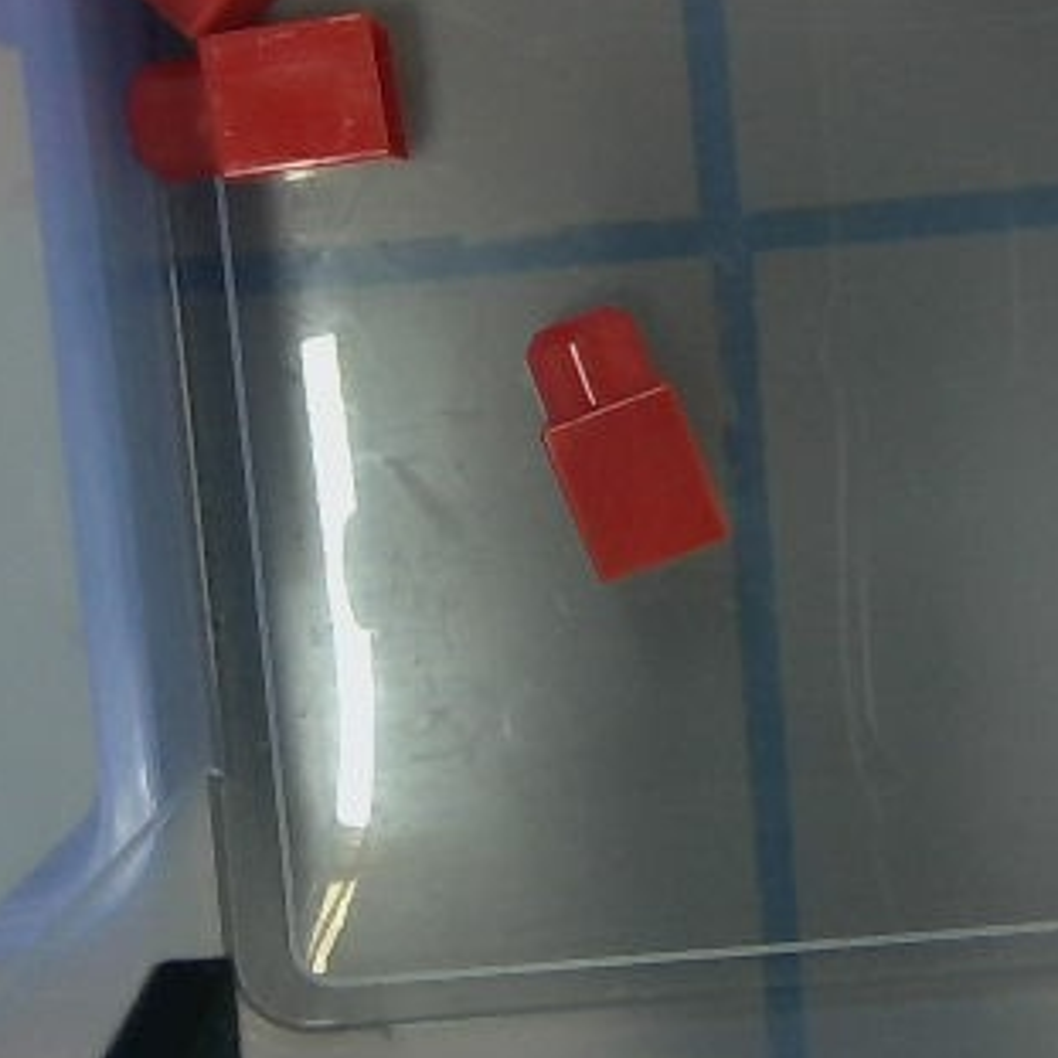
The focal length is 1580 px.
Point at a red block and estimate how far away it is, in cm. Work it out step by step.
Position in the image: (627, 457)
Endpoints: (576, 318), (664, 561)
Apparent span = sqrt((664 - 576)^2 + (561 - 318)^2) = 258 px
True span ≈ 5.8 cm
Distance from the camera = focal length * true span / apparent span = 1580 * 5.8 / 258 = 35.5 cm
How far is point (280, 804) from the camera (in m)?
0.395
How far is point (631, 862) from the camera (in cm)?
39.9
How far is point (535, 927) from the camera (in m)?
0.401
